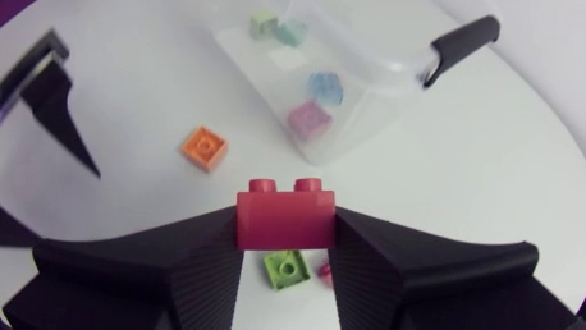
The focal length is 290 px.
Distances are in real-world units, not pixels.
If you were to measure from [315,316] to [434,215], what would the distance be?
16.2 centimetres

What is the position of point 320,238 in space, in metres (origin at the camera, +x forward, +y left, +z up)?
(0.095, -0.009, -0.025)

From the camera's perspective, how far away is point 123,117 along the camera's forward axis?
0.284 metres

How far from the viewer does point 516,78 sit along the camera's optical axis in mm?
424

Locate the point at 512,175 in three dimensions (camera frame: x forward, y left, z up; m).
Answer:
(0.325, -0.307, -0.024)

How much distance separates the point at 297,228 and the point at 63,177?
290 millimetres

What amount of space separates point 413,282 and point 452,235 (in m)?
0.291

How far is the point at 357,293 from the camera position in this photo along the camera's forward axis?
0.221 ft

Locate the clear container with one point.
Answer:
(372, 92)

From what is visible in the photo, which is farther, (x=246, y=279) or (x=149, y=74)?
(x=149, y=74)

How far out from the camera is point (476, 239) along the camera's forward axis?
0.917 feet

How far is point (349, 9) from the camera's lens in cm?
41.7

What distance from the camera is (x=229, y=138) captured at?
29.2 centimetres

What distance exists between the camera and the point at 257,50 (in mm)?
257

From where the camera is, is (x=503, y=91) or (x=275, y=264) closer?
(x=275, y=264)

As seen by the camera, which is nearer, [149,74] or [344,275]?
[344,275]

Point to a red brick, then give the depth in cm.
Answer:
(285,215), 9.5 cm

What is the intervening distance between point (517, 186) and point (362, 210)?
249mm

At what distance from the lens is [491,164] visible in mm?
327
